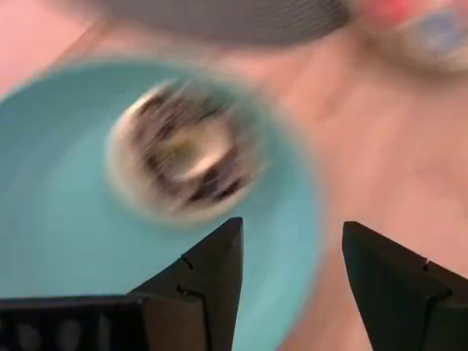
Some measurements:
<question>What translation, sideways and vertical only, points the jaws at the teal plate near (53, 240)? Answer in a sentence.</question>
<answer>4.6 inches left and 1.0 inches down should do it.</answer>
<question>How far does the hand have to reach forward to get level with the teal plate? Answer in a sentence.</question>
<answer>That'd be 1.5 inches.</answer>
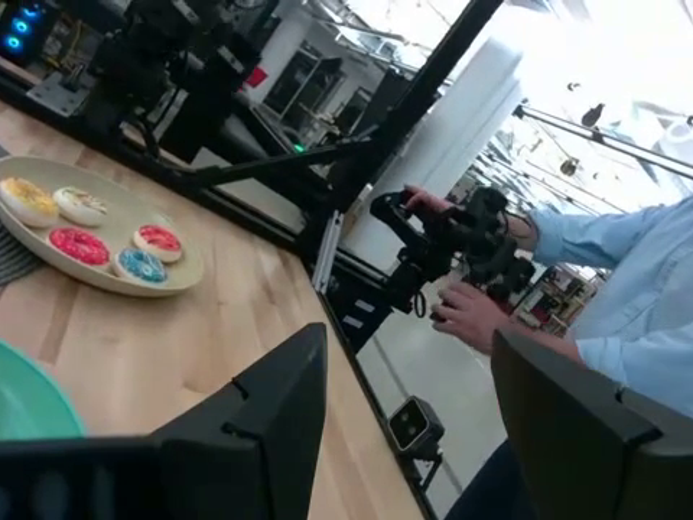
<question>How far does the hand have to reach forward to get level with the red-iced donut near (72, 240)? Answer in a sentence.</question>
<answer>That'd be 10.3 inches.</answer>
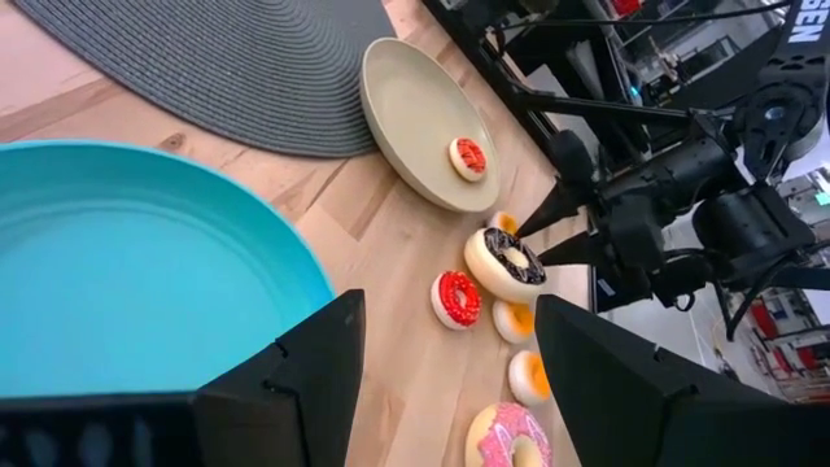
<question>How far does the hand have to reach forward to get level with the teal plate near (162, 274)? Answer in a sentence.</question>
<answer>That'd be 3.5 inches.</answer>
